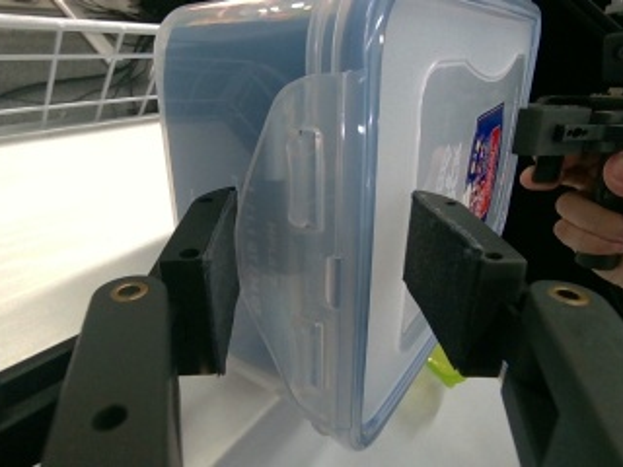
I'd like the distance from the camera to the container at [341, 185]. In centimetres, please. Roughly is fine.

11

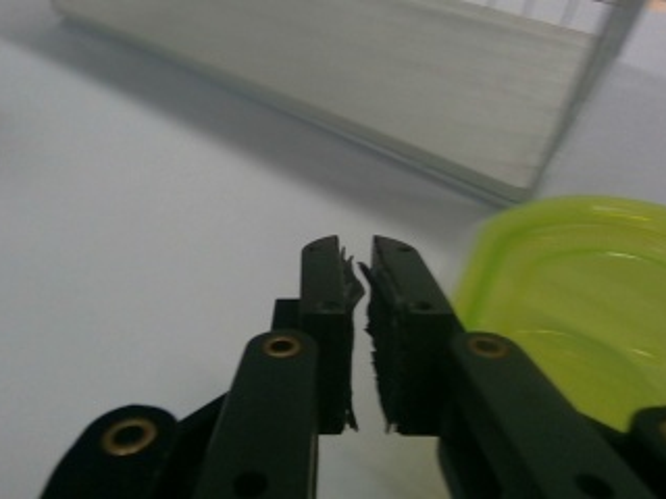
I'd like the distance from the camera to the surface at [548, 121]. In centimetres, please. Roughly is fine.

25

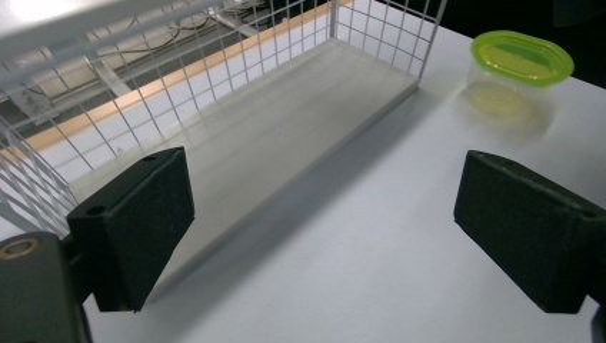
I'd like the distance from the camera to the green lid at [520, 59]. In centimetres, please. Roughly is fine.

35

